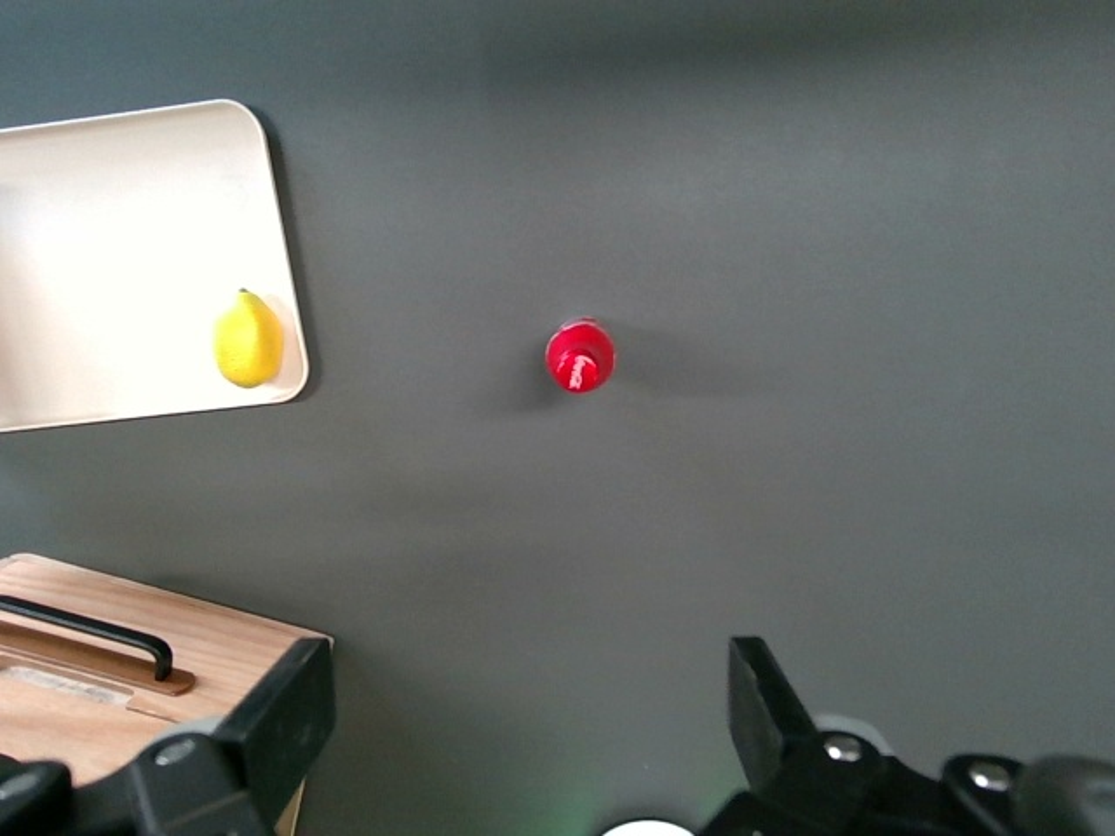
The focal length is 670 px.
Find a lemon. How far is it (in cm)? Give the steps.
Position in the image: (246, 340)
Endpoints: (248, 291), (248, 387)
Span in the image = 387 − 291 = 96 px
Physical span ≈ 8.6 cm
Distance = focal length × physical span ÷ span in the image = 670 × 8.6 ÷ 96 = 60.0 cm
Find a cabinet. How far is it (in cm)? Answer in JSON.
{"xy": [105, 655], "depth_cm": 57.8}
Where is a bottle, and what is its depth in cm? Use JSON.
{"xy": [579, 359], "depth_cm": 49.4}
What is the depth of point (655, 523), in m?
0.644
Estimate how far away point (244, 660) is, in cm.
61.6
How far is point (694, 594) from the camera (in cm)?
65.6
